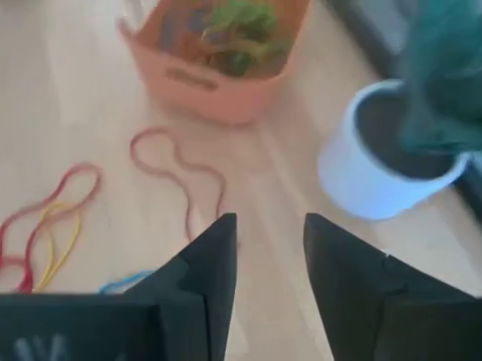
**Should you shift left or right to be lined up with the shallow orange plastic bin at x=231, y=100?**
left

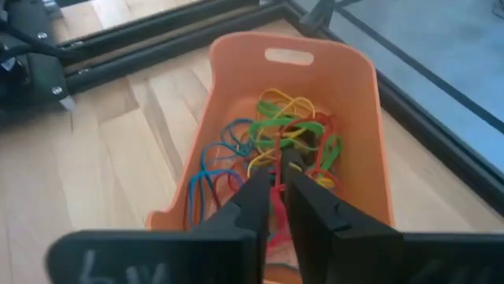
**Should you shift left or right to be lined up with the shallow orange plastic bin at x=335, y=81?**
right

